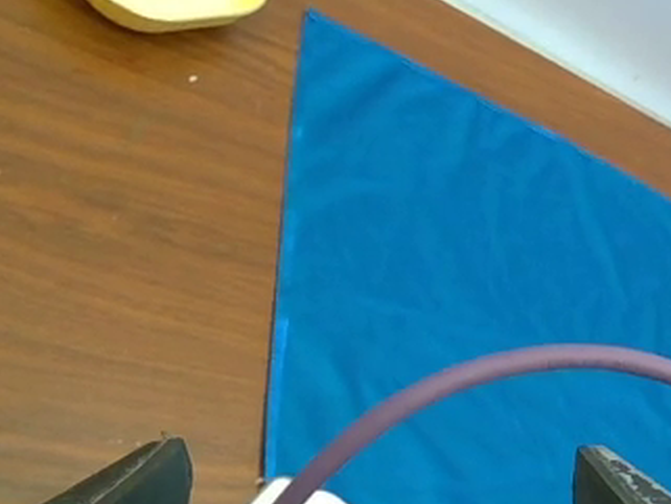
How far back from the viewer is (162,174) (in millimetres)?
524

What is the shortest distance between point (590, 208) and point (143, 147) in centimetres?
42.4

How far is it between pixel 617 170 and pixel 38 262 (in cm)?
57.2

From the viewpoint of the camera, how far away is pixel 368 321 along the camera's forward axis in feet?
1.824

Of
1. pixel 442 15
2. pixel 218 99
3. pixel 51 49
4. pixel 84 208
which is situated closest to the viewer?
pixel 84 208

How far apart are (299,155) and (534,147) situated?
261 millimetres

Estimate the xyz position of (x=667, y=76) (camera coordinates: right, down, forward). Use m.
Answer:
(0.372, -0.197, 0.897)

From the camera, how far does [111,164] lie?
50.9 cm

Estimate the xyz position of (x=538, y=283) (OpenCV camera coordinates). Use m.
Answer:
(0.169, 0.026, 0.668)

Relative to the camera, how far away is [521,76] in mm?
790

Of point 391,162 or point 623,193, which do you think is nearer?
point 391,162

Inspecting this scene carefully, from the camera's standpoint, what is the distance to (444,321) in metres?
0.593

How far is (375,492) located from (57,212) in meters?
0.248

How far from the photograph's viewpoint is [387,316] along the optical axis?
22.32 inches

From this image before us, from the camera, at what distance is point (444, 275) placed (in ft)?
2.015

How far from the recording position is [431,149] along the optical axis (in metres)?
0.670

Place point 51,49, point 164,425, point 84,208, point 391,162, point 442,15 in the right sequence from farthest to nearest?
1. point 442,15
2. point 391,162
3. point 51,49
4. point 84,208
5. point 164,425

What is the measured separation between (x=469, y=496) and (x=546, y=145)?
1.200ft

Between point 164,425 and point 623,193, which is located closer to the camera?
point 164,425

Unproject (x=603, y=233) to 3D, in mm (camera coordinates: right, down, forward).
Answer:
(251, -18, 747)

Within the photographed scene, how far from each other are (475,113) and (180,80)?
27.4 cm

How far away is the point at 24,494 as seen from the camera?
399mm

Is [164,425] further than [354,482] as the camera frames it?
No
